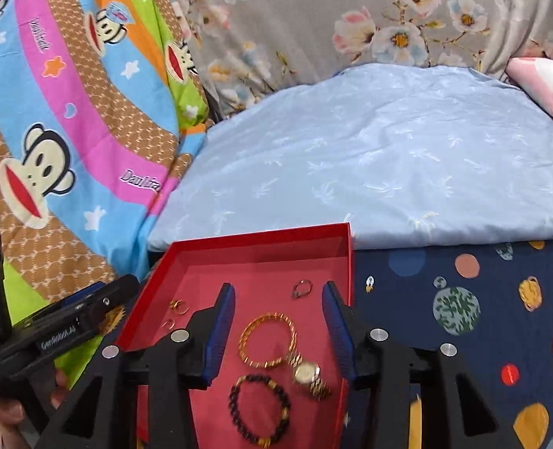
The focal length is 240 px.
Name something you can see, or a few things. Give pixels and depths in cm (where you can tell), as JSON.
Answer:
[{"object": "gold bangle", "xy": [267, 339]}, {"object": "thin silver ring", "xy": [301, 288]}, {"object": "gold watch", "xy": [308, 375], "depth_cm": 16.6}, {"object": "flowered grey cover", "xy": [355, 18]}, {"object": "dark bead bracelet", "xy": [259, 408]}, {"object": "navy bedspread", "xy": [452, 279], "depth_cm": 19.0}]

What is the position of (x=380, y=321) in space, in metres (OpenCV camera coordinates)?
(0.094, 0.087, 0.192)

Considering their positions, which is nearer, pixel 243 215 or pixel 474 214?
pixel 474 214

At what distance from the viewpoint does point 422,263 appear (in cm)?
21.7

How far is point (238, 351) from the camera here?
21.5cm

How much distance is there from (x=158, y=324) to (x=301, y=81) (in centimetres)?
97.0

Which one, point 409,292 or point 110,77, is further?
point 110,77

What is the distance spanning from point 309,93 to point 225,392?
881 millimetres

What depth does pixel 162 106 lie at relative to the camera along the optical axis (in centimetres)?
58.2

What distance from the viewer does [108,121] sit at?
0.472 metres

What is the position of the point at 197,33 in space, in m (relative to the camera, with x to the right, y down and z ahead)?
(-0.331, -0.797, 0.730)

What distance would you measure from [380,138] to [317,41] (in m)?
0.626

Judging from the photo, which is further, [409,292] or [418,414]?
[409,292]

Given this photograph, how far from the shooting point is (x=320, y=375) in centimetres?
17.2

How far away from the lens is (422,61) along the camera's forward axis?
63.5 centimetres

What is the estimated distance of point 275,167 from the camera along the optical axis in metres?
0.416

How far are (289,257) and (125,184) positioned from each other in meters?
0.420

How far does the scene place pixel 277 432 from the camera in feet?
0.458
